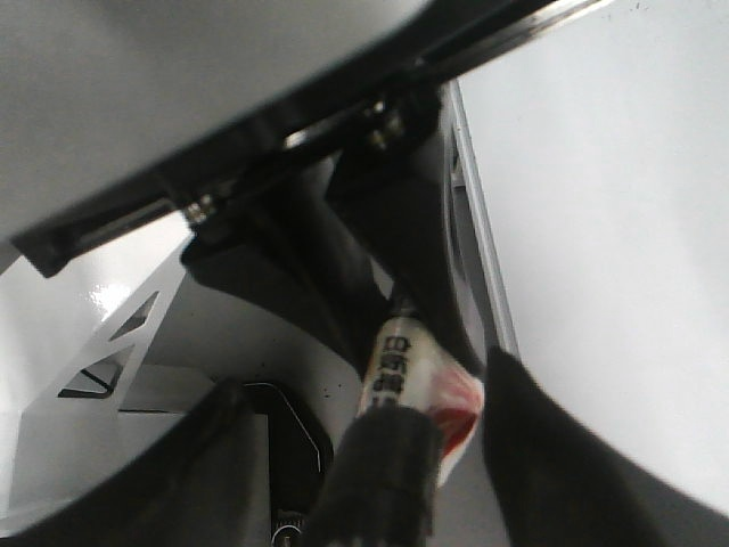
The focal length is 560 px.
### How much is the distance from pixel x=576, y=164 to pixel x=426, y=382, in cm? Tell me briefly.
Measured point to point, pixel x=576, y=164 and pixel x=426, y=382 are 33.2 centimeters apart.

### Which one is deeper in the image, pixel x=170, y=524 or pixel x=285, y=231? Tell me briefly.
As for pixel x=285, y=231 and pixel x=170, y=524, the farther away is pixel x=285, y=231.

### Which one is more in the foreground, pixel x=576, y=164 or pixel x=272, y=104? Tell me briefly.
Of pixel x=272, y=104 and pixel x=576, y=164, the one nearer the lens is pixel x=272, y=104.

